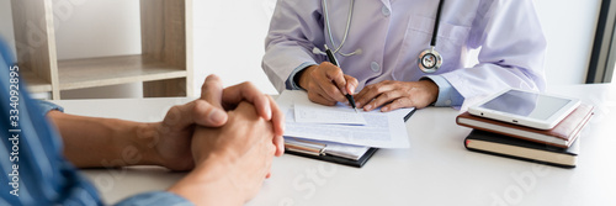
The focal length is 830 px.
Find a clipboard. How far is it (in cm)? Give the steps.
Position in the image: (328, 157)
Edge pixels: (285, 152), (414, 112)
Apparent span = sqrt((414 - 285)**2 + (152 - 112)**2) = 135 px
Actual span ~ 21.2 cm
Depth = focal length * actual span / apparent span = 830 * 21.2 / 135 = 130.3 cm
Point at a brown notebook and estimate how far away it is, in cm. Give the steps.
Position in the image: (534, 135)
Edge pixels: (456, 122), (583, 127)
Apparent span = sqrt((583 - 456)**2 + (127 - 122)**2) = 127 px
Actual span ~ 20.5 cm
Depth = focal length * actual span / apparent span = 830 * 20.5 / 127 = 134.0 cm
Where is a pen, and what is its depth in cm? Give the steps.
Position in the image: (335, 63)
Edge pixels: (325, 45), (356, 112)
Apparent span = sqrt((356 - 325)**2 + (112 - 45)**2) = 74 px
Actual span ~ 15.0 cm
Depth = focal length * actual span / apparent span = 830 * 15.0 / 74 = 168.2 cm
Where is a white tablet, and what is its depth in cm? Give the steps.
Position in the image: (525, 107)
Edge pixels: (468, 107), (574, 109)
Apparent span = sqrt((574 - 468)**2 + (109 - 107)**2) = 106 px
Actual span ~ 17.9 cm
Depth = focal length * actual span / apparent span = 830 * 17.9 / 106 = 140.2 cm
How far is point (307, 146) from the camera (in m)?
1.302
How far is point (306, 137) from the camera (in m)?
1.315
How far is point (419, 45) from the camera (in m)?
1.748
